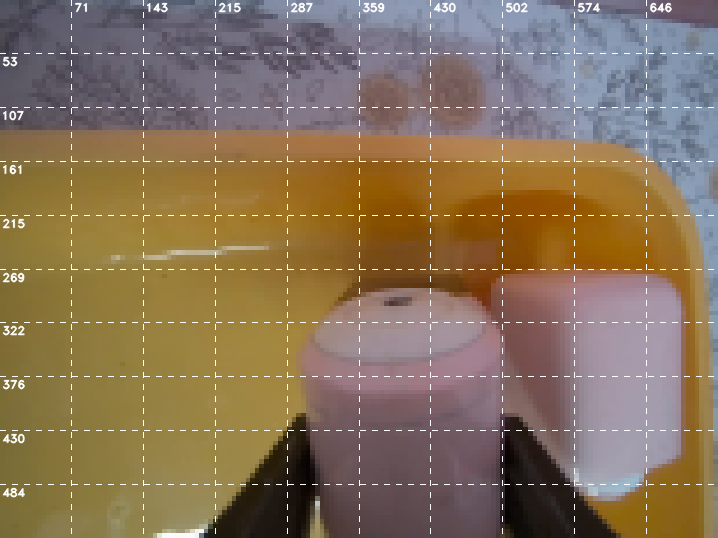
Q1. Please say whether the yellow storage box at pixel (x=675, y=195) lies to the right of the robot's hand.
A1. yes

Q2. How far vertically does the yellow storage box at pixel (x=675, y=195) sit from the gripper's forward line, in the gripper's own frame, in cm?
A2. 5.8 cm up

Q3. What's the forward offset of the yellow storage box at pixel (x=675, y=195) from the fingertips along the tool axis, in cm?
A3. approximately 5.4 cm

